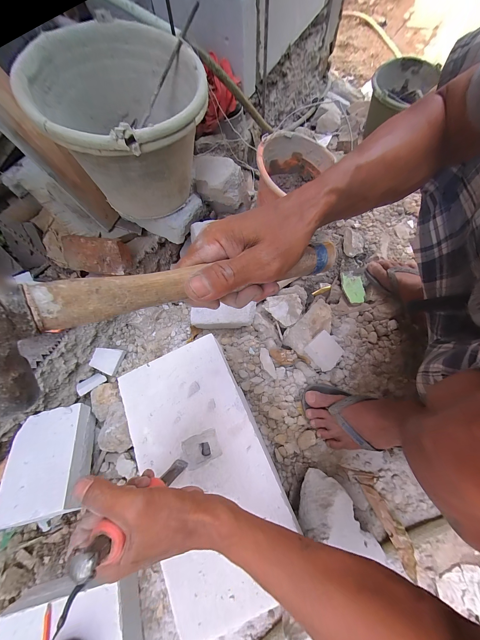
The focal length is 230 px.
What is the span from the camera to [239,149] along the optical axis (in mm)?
773

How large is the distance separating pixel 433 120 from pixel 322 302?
382 mm

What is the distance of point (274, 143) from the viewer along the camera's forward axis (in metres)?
0.62

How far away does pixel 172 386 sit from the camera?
1.369ft

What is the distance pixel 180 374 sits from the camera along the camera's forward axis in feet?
1.39

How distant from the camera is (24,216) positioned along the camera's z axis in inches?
24.69

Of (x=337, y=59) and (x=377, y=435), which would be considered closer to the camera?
(x=377, y=435)

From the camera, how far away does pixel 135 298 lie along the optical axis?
15.1cm

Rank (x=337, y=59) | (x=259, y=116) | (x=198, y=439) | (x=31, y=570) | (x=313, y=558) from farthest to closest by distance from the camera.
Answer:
(x=337, y=59) → (x=259, y=116) → (x=31, y=570) → (x=198, y=439) → (x=313, y=558)

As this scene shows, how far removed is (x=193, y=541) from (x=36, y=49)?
2.314 feet

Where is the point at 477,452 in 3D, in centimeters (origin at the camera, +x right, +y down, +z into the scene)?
(13.3, 7.5, 13.0)

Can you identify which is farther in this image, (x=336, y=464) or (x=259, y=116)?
(x=259, y=116)

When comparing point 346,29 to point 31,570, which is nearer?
point 31,570

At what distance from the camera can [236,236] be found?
181 mm

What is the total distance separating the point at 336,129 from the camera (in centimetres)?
104.6

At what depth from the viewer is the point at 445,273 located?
1.249ft

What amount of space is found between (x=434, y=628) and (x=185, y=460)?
31.3 cm

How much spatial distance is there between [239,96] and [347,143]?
55.1cm

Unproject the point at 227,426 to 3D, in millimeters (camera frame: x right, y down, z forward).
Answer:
(-22, 181, 383)

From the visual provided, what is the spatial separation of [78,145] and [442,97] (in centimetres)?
45.8

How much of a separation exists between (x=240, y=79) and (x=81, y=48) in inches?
16.79

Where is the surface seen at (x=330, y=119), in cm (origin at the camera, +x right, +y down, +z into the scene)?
(39.8, -88.0, 104.4)

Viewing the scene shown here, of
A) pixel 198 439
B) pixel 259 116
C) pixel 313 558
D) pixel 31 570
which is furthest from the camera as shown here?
pixel 259 116
